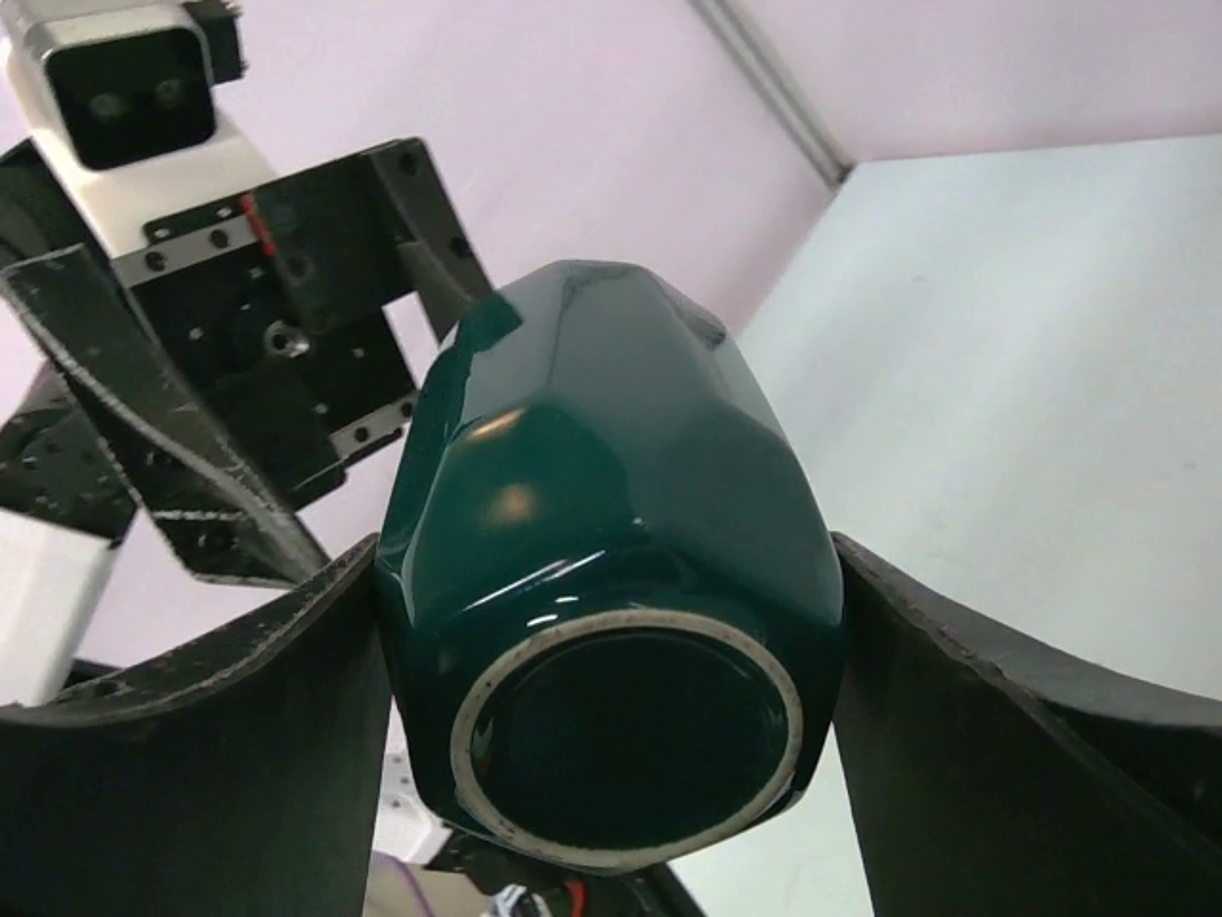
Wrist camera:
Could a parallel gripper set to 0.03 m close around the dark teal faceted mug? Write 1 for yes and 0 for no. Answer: 0
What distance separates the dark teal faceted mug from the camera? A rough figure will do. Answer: Somewhere near 0.09 m.
